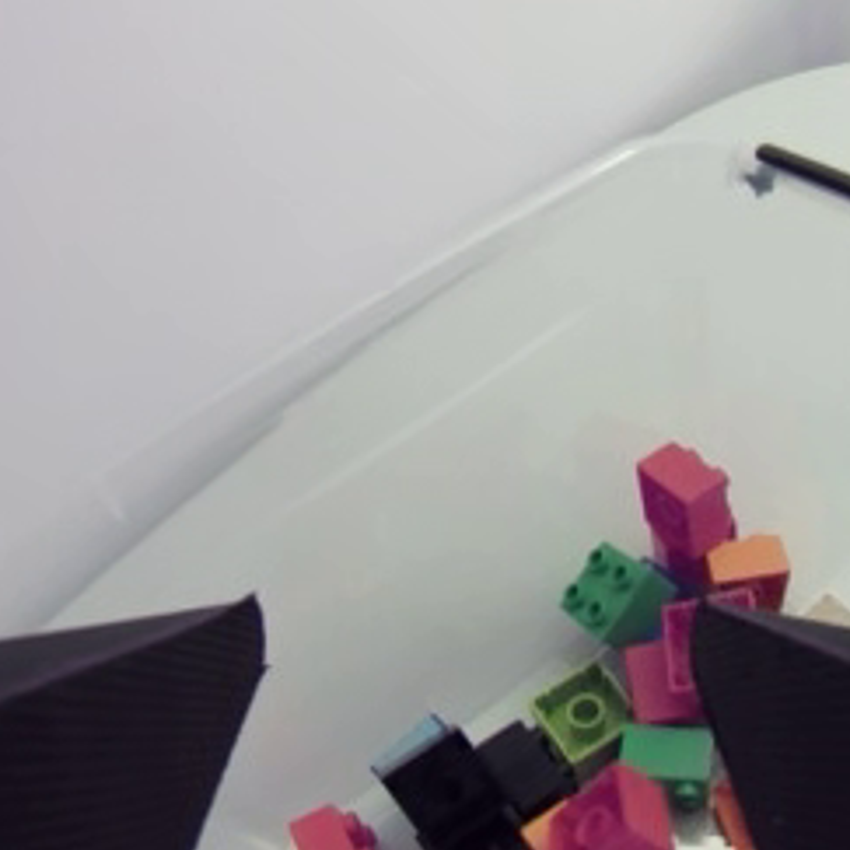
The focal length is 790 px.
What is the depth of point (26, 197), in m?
0.324
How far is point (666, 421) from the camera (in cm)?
29.8
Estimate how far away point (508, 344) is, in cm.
24.2
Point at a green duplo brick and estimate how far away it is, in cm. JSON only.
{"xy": [620, 592], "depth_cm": 28.1}
